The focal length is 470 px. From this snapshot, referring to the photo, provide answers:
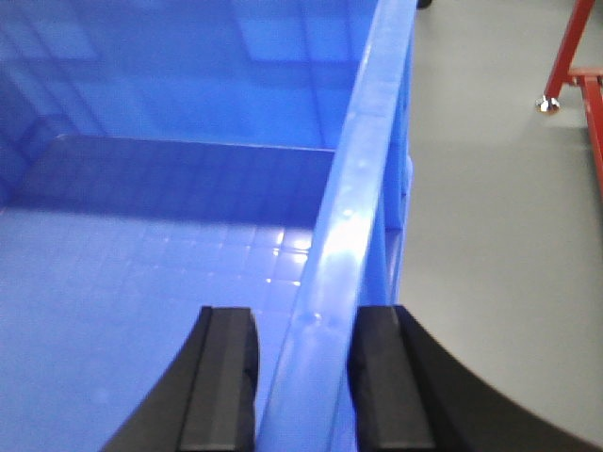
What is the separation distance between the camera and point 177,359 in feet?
0.307

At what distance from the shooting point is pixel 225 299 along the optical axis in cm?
27.5

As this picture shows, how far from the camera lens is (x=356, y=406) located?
3.85 inches

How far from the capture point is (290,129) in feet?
1.161

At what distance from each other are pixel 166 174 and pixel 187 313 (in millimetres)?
133

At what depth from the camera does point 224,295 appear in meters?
0.280

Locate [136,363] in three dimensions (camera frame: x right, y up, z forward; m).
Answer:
(-0.100, -0.096, 0.288)

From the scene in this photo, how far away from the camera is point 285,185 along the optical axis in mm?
343

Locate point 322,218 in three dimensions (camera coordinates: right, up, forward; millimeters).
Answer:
(6, -2, 115)

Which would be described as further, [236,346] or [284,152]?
[284,152]

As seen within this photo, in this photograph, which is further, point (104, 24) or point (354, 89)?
point (104, 24)

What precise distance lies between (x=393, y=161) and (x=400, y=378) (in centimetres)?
16.2

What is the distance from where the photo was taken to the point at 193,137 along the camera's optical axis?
14.15 inches

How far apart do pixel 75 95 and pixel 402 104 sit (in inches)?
10.53

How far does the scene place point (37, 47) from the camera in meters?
0.348

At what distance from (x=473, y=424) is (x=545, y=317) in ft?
3.821

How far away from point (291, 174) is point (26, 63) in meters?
0.216

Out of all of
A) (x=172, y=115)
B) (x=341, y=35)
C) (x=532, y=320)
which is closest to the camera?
(x=341, y=35)

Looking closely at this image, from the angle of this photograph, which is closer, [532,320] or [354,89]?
[354,89]

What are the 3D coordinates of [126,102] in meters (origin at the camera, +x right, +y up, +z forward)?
(-0.126, 0.079, 0.343)

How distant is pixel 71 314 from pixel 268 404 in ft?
0.763

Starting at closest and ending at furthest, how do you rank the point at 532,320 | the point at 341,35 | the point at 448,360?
the point at 448,360 < the point at 341,35 < the point at 532,320

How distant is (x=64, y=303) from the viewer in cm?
30.3
